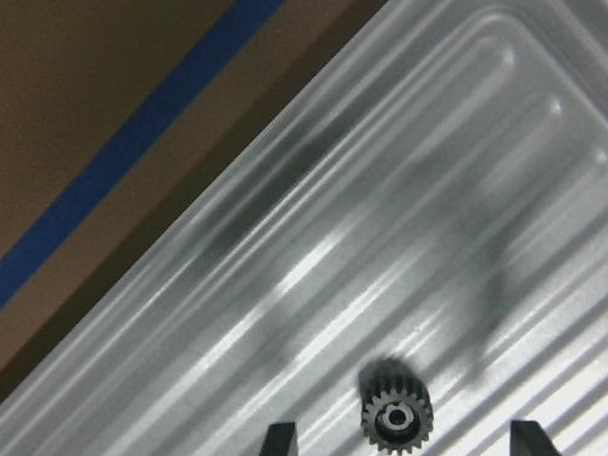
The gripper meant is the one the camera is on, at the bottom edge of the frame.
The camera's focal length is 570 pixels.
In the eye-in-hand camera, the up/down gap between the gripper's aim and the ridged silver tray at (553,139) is 88 mm up.
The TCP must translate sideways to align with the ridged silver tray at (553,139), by 44 mm right.
